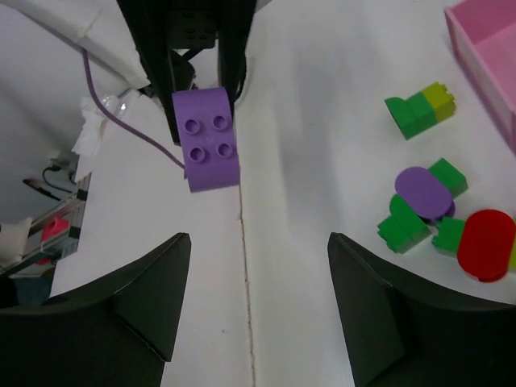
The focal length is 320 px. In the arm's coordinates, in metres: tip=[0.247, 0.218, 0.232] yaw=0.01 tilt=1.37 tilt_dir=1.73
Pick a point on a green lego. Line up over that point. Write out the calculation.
Green lego: at (450, 227)
Going straight down, the gripper lands at: (392, 304)
Offset right in the image ≈ 0.073 m
Offset up in the image ≈ 0.059 m
Image right, in the arm's axes = (cos(yaw), sin(yaw)) = (cos(0.01), sin(0.01)) = (1.000, 0.010)
Image up, in the arm's axes = (-sin(yaw), cos(yaw)) = (-0.010, 1.000)
Move = offset right × image right + offset up × image up = 0.073 × (1.000, 0.010) + 0.059 × (-0.010, 1.000) = (0.072, 0.060) m
New position = tip + move = (0.247, 0.218) + (0.072, 0.060) = (0.319, 0.278) m
Distance to move = √(0.072² + 0.060²) = 0.094 m
Already lined up (within 0.02 m)? 0.094 ≥ 0.02, so no
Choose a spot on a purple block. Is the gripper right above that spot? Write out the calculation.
Purple block: at (203, 110)
Going straight down, the gripper lands at: (392, 304)
Offset right in the image ≈ -0.025 m
Offset up in the image ≈ 0.080 m
Image right, in the arm's axes = (cos(yaw), sin(yaw)) = (cos(0.01), sin(0.01)) = (1.000, 0.010)
Image up, in the arm's axes = (-sin(yaw), cos(yaw)) = (-0.010, 1.000)
Move = offset right × image right + offset up × image up = -0.025 × (1.000, 0.010) + 0.080 × (-0.010, 1.000) = (-0.026, 0.080) m
New position = tip + move = (0.247, 0.218) + (-0.026, 0.080) = (0.221, 0.298) m
Distance to move = √((-0.026)² + 0.080²) = 0.084 m
Lined up (within 0.02 m)? 0.084 ≥ 0.02, so no
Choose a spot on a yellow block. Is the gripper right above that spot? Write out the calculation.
Yellow block: at (436, 93)
Going straight down, the gripper lands at: (392, 304)
Offset right in the image ≈ 0.097 m
Offset up in the image ≈ 0.213 m
Image right, in the arm's axes = (cos(yaw), sin(yaw)) = (cos(0.01), sin(0.01)) = (1.000, 0.010)
Image up, in the arm's axes = (-sin(yaw), cos(yaw)) = (-0.010, 1.000)
Move = offset right × image right + offset up × image up = 0.097 × (1.000, 0.010) + 0.213 × (-0.010, 1.000) = (0.095, 0.214) m
New position = tip + move = (0.247, 0.218) + (0.095, 0.214) = (0.342, 0.432) m
Distance to move = √(0.095² + 0.214²) = 0.234 m
Lined up (within 0.02 m)? 0.234 ≥ 0.02, so no
